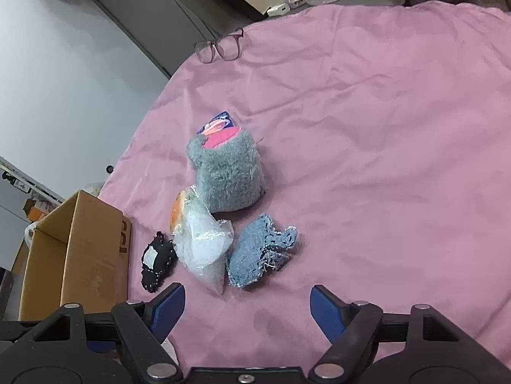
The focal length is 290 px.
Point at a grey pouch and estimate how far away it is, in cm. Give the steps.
Pixel: (232, 176)
Edges: (195, 173), (258, 152)
Apparent size = sqrt((258 - 195)^2 + (173 - 152)^2) = 66 px
True size: about 5.8 cm
Distance from the camera = focal length * true size / apparent size = 290 * 5.8 / 66 = 25.5 cm
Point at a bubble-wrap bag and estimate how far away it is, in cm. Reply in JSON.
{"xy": [201, 246], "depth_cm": 23.4}
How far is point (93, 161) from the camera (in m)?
1.29
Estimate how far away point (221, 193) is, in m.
0.24
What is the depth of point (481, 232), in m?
0.14
